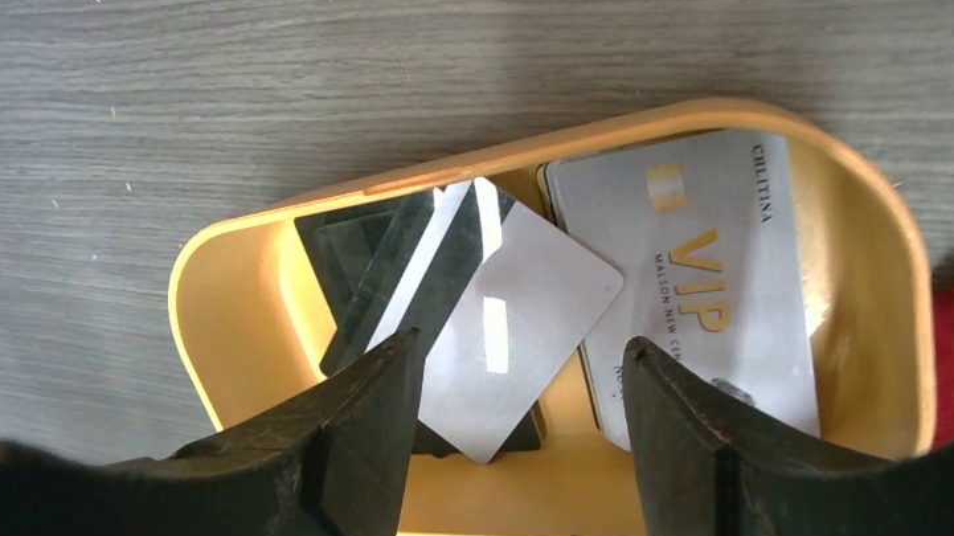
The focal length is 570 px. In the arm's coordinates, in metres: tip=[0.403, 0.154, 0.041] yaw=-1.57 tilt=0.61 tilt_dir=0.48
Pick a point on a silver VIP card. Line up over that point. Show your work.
Silver VIP card: pixel (676, 207)
Where the gripper would land: (536, 324)
Error right in the picture: about 0.036 m
Error up in the picture: about 0.036 m
Picture right, in the arm's axes = (cos(yaw), sin(yaw)) = (cos(-1.57), sin(-1.57)) = (0.001, -1.000)
Picture up, in the arm's axes = (-sin(yaw), cos(yaw)) = (1.000, 0.001)
Move = error right * picture right + error up * picture up = 0.036 * (0.001, -1.000) + 0.036 * (1.000, 0.001) = (0.036, -0.036) m
New position = tip + move = (0.403, 0.154) + (0.036, -0.036) = (0.439, 0.118) m
Length of the move = sqrt(0.036^2 + (-0.036)^2) = 0.051 m
Already lined up (within 0.02 m)? 0.051 >= 0.02, so no
